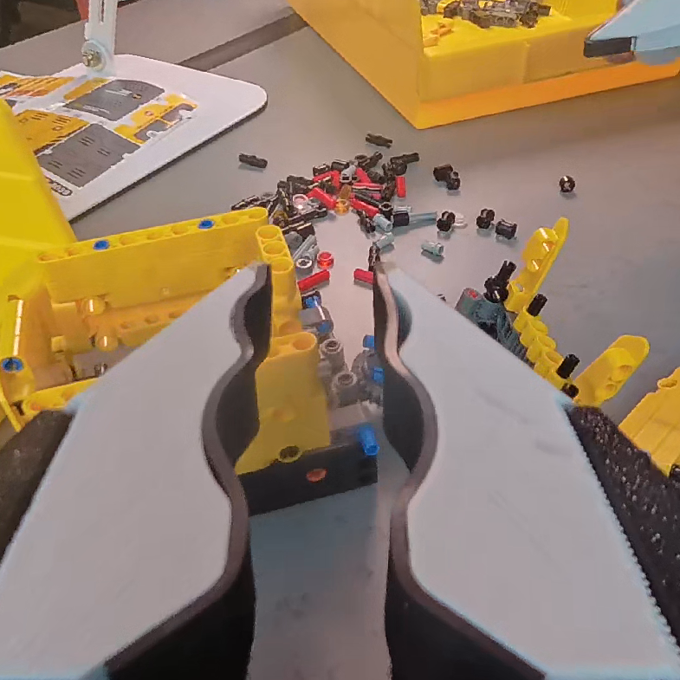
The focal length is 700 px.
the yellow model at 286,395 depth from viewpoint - 181 mm
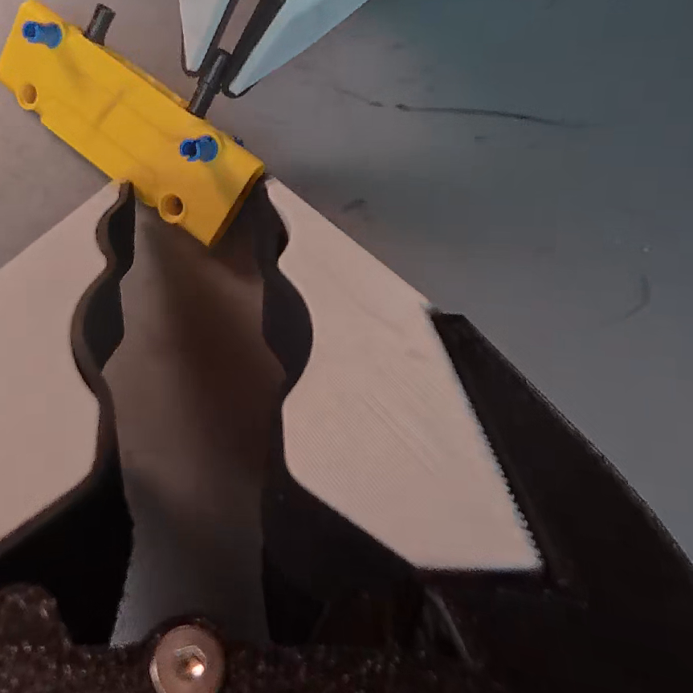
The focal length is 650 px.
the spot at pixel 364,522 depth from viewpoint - 73 mm
